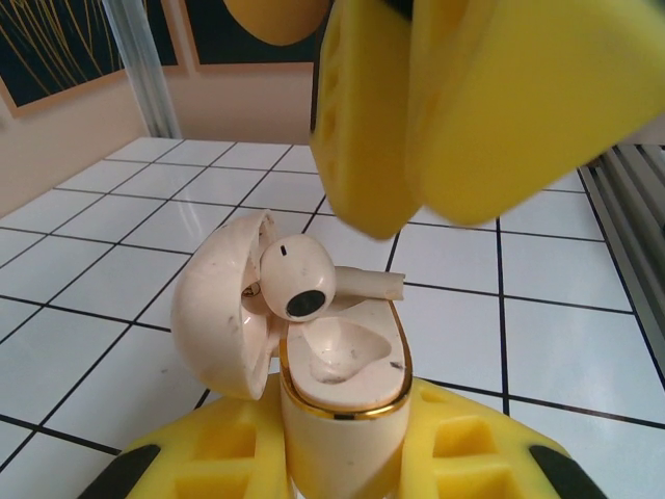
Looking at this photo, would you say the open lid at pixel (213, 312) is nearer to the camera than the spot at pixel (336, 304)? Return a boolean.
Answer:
true
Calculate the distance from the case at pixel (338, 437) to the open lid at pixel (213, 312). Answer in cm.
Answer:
Around 2.6cm, point to point.
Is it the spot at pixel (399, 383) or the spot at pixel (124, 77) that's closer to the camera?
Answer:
That would be the spot at pixel (399, 383).
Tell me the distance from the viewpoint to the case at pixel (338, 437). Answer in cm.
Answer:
The depth is 6.0cm.
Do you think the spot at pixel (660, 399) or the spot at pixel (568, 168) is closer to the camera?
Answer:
Pretty sure it's the spot at pixel (568, 168).
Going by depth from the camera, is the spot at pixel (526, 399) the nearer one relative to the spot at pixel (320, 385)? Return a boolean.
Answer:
false
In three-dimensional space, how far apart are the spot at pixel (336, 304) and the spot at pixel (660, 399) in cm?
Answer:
roughly 28.8cm
